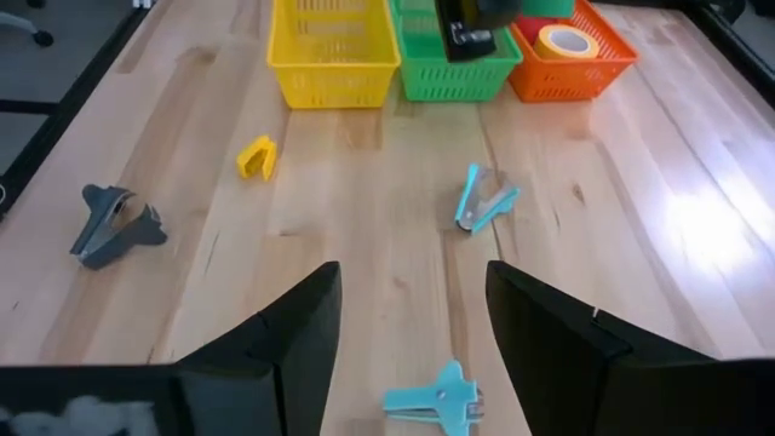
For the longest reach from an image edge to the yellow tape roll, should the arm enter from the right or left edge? left
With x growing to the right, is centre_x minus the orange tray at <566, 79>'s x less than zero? yes
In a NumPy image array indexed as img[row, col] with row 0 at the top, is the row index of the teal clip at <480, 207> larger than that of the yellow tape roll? yes
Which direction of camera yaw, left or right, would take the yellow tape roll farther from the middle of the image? left
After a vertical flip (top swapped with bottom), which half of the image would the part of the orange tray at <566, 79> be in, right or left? right
